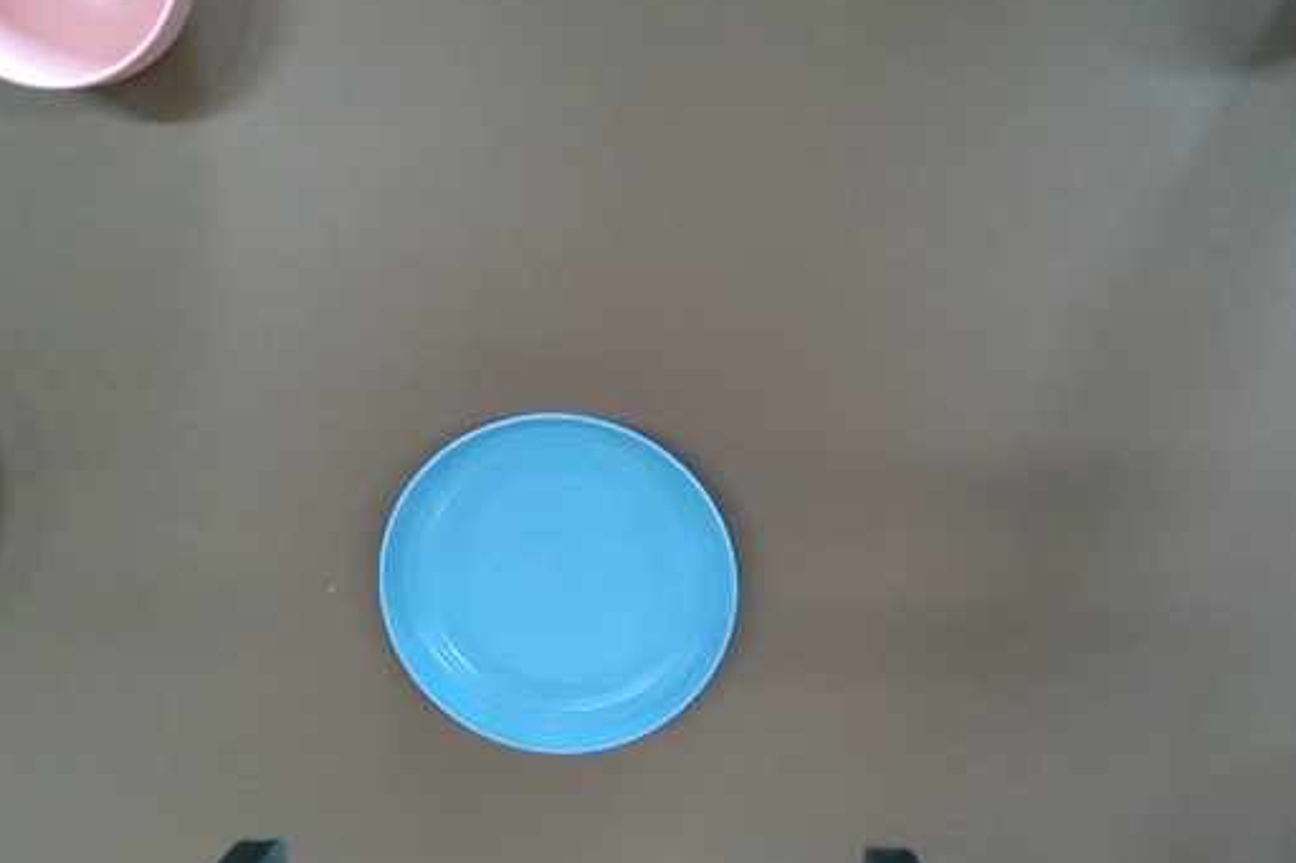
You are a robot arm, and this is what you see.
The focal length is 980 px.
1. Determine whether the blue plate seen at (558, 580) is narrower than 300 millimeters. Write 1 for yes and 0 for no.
1
